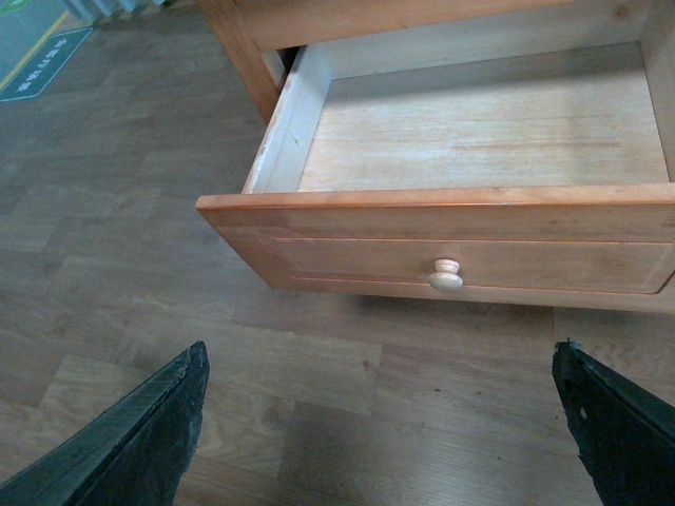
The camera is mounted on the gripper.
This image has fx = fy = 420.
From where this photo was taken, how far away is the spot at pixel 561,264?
0.285 m.
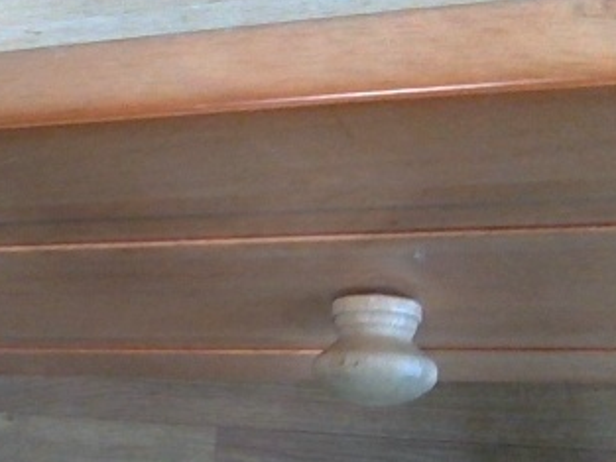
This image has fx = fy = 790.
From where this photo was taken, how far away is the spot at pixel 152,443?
0.501 m.
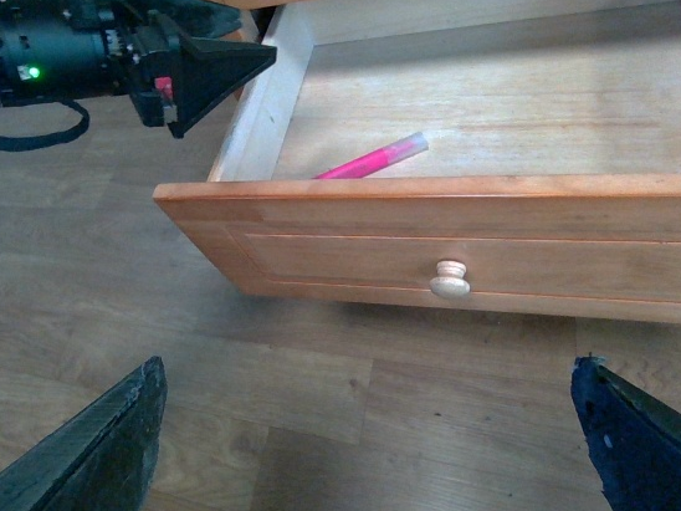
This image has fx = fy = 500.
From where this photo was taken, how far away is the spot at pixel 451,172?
0.398 m.
